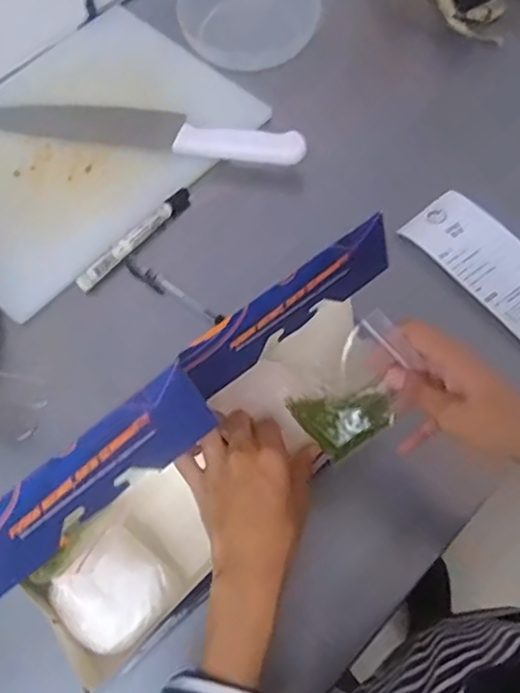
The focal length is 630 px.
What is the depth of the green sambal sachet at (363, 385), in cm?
42.4
